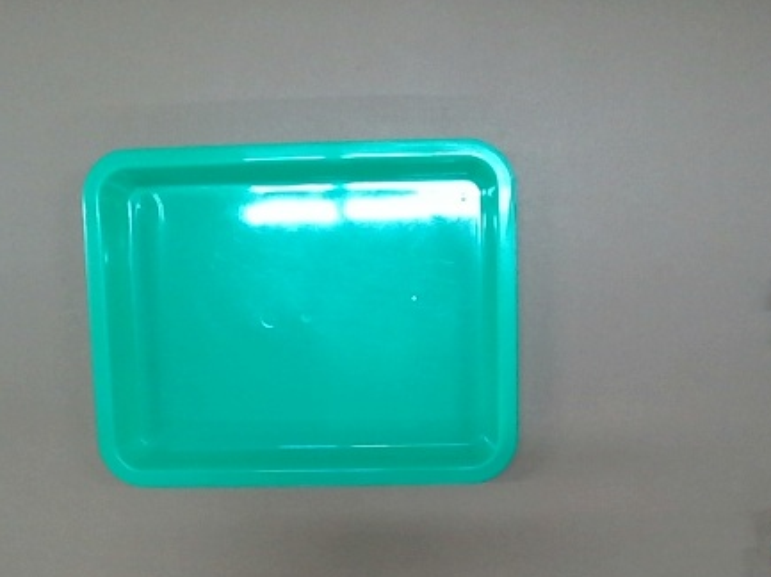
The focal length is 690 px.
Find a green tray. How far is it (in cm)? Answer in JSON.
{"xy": [303, 303], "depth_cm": 56.1}
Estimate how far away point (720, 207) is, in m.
0.55
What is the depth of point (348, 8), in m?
0.54
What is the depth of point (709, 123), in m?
0.54
